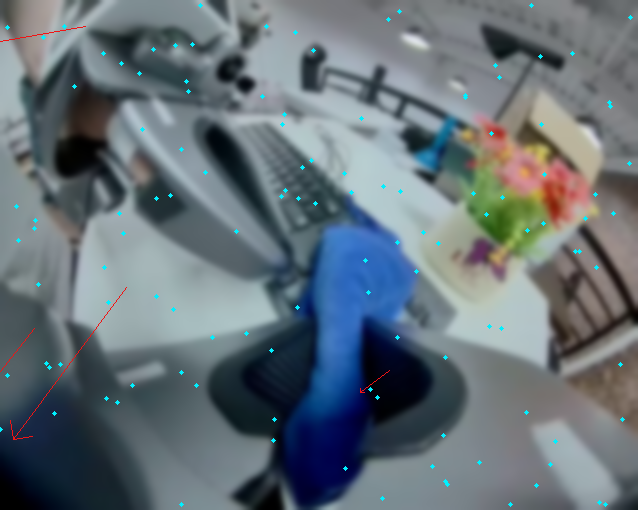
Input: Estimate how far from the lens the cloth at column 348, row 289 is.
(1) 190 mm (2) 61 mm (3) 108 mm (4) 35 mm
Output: 3
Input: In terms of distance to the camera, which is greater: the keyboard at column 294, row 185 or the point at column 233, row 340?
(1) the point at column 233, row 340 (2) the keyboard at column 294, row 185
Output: 2
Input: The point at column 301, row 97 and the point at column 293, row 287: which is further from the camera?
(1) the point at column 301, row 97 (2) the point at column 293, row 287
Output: 1
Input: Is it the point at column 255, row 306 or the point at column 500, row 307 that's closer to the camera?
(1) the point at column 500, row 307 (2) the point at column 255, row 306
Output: 2
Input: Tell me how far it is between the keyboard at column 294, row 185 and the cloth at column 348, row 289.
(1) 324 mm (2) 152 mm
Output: 2
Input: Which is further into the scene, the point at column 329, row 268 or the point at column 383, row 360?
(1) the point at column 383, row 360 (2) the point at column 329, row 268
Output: 2
